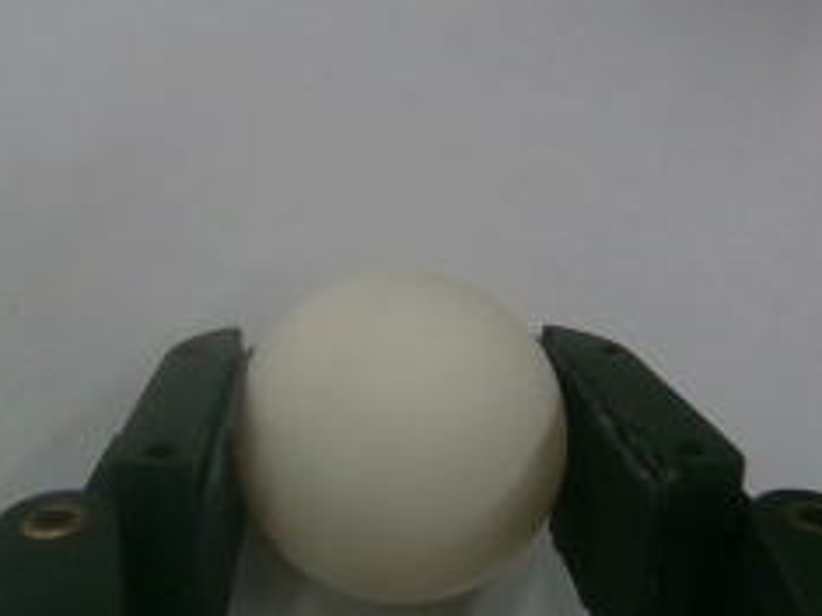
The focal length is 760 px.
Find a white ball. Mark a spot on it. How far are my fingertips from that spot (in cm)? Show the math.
Where the fingertips would meet: at (383, 394), depth ≈ 11.4 cm
White ball: at (404, 411), depth ≈ 7.1 cm
Forward = object depth − fingertip depth = 7.1 − 11.4 = -4.3 cm
Right of the fingertips ≈ -0.2 cm
Down from the fingertips ≈ -0.1 cm
Straight-line distance = √(forward² + right² + down²) = √((-4.3)² + (-0.2)² + (-0.1)²) = 4.3 cm
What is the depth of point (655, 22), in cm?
19.4
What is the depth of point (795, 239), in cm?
15.9
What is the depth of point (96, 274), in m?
0.13
